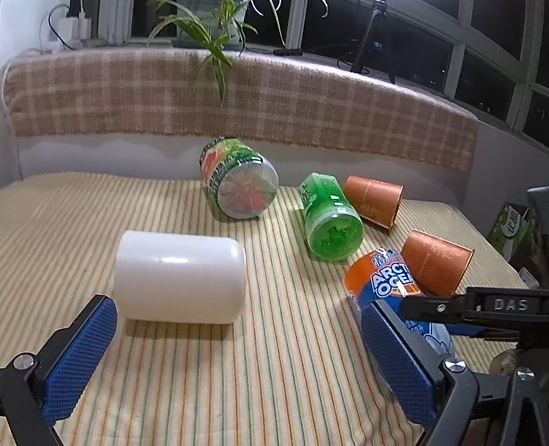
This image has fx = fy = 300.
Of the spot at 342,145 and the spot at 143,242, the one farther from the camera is the spot at 342,145.
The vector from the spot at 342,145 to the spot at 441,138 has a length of 232 millimetres.
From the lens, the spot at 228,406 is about 181 millimetres away.
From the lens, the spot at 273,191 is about 371 millimetres away.
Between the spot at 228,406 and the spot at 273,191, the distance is 256 millimetres.
